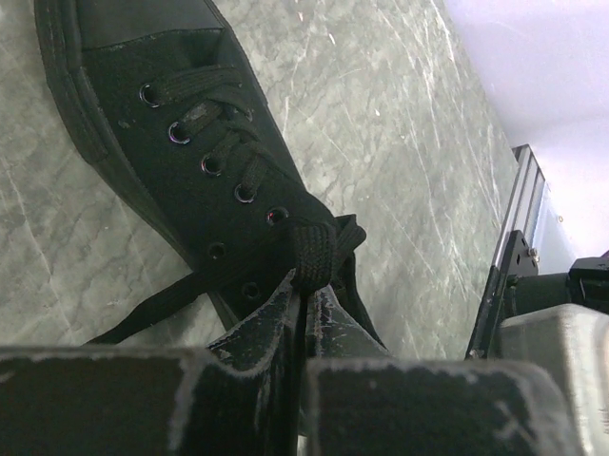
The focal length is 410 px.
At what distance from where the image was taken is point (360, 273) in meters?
0.278

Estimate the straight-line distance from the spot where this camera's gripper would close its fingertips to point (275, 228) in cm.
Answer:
2.7

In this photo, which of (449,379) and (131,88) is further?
(131,88)

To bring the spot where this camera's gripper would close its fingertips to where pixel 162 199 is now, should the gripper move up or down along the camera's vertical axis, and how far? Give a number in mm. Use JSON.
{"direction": "up", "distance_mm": 29}

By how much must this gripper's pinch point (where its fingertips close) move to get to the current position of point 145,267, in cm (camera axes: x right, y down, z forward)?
(-7.1, -0.1, 3.3)

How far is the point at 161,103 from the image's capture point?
0.153 m

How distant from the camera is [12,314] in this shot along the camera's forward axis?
148 millimetres

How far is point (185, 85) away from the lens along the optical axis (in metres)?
0.157

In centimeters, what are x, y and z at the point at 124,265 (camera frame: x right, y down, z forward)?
(-7.6, 1.6, 17.6)

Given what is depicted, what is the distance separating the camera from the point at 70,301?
161mm

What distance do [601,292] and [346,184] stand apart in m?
0.248

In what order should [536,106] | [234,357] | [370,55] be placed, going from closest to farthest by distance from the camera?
[234,357]
[370,55]
[536,106]

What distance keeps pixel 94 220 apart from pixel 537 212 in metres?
0.578

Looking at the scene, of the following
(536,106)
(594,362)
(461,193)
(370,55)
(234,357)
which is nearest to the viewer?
(234,357)

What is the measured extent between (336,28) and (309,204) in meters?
0.209

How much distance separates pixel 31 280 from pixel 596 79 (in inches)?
25.01

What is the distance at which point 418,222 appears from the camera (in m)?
0.344

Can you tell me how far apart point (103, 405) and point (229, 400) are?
15 millimetres

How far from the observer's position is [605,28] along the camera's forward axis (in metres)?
0.475

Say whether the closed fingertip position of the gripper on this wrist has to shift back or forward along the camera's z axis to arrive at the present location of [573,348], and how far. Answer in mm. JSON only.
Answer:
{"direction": "back", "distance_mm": 48}

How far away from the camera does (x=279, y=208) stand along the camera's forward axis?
0.544 ft

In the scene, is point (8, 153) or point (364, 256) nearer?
point (8, 153)

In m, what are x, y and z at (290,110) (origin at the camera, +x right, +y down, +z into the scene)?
(-0.009, -0.076, 0.266)

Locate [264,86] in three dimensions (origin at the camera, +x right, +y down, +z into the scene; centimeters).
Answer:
(-2.4, -8.6, 25.3)

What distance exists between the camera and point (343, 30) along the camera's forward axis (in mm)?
325

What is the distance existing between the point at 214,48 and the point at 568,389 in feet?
0.576
